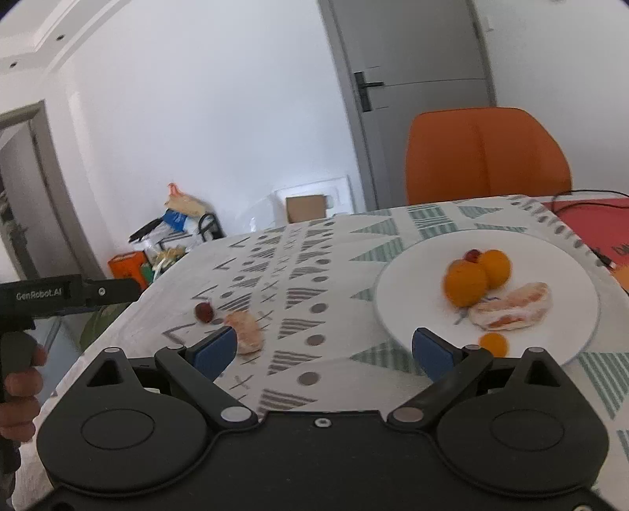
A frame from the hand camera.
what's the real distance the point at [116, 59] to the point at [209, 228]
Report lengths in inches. 63.4 in
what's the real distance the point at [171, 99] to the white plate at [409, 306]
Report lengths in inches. 80.0 in
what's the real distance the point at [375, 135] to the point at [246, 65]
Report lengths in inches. 34.8 in
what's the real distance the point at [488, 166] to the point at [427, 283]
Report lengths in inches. 22.9 in
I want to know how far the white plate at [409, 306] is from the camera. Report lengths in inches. 10.0 in
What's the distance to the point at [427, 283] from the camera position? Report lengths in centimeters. 28.2 cm
